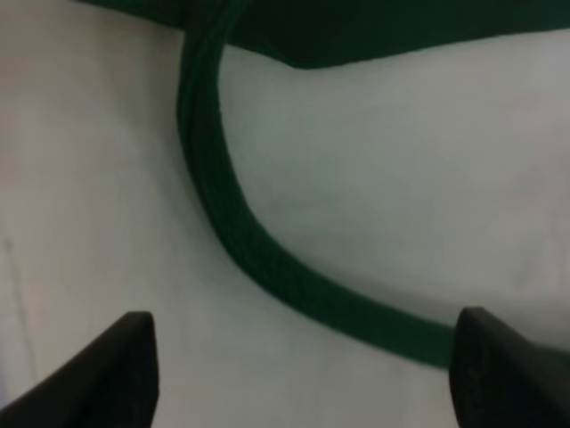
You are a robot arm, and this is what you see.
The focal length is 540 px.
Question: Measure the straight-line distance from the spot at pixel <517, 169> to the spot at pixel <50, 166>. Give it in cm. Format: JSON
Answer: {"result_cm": 17.6}

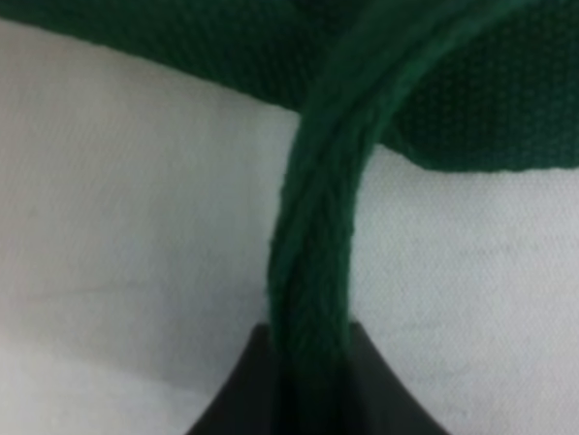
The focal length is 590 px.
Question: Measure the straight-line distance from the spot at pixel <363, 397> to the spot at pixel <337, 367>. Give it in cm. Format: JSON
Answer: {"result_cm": 1.3}

